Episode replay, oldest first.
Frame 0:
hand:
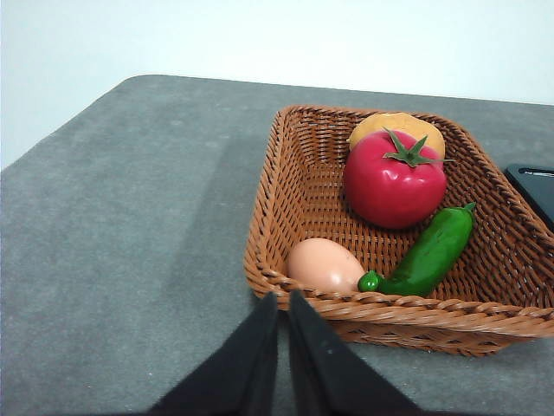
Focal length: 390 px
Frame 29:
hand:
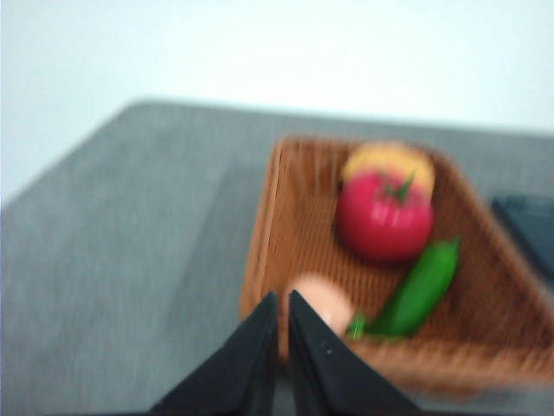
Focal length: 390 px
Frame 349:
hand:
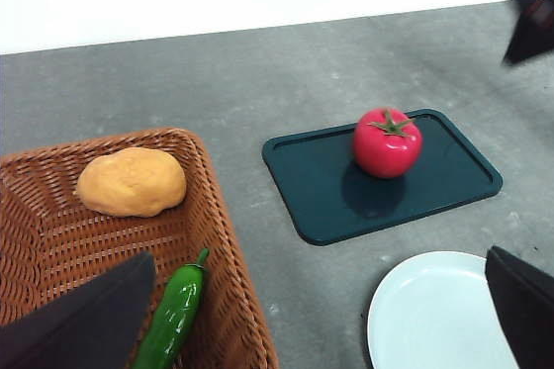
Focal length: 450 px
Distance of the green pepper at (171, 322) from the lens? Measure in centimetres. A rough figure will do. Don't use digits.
Thirty-four centimetres.
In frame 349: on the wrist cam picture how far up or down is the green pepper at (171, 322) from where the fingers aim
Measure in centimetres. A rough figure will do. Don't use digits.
Down seventeen centimetres.
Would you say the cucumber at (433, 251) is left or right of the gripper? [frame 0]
Right.
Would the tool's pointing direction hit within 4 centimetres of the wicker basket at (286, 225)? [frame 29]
No.
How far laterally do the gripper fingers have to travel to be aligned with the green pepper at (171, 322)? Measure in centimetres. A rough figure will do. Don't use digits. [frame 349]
Left twelve centimetres.
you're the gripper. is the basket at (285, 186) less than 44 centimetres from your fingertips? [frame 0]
Yes.
